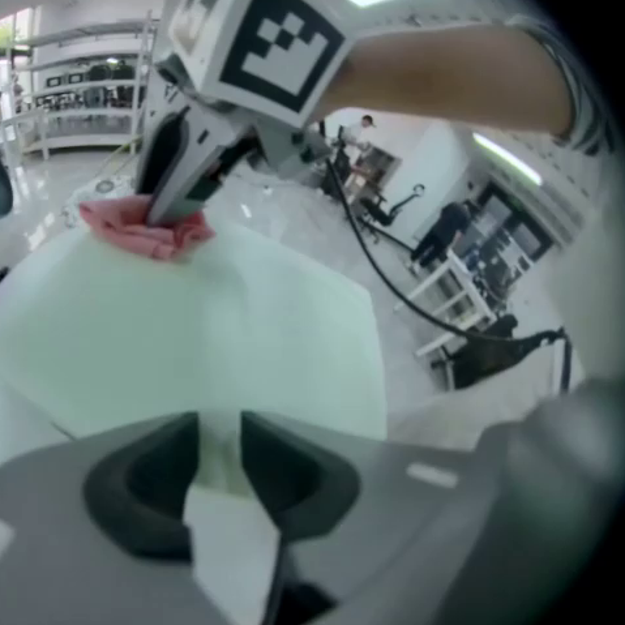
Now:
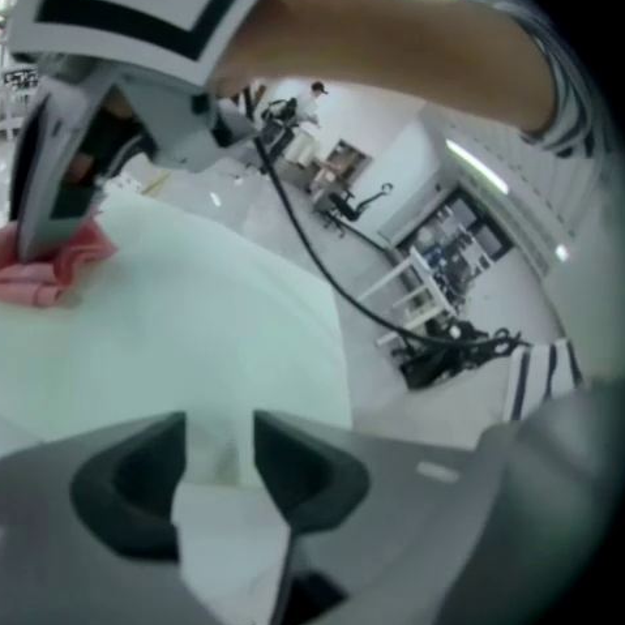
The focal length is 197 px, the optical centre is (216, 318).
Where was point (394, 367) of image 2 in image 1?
[435, 380]
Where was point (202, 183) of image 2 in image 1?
[233, 195]
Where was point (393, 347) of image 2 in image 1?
[432, 359]
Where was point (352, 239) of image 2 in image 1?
[387, 244]
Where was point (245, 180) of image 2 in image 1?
[275, 190]
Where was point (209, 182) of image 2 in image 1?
[240, 193]
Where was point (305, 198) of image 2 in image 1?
[337, 205]
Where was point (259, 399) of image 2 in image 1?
[289, 395]
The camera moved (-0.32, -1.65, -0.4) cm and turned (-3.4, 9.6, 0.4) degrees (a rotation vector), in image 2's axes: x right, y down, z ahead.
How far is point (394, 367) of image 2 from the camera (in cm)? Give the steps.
Match in image 1: (435, 380)
Lens distortion: too large to triangulate
Depth ≈ 163.1 cm
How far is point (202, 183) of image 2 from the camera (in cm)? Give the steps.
Match in image 1: (233, 195)
Lens distortion: too large to triangulate
Depth ≈ 180.0 cm
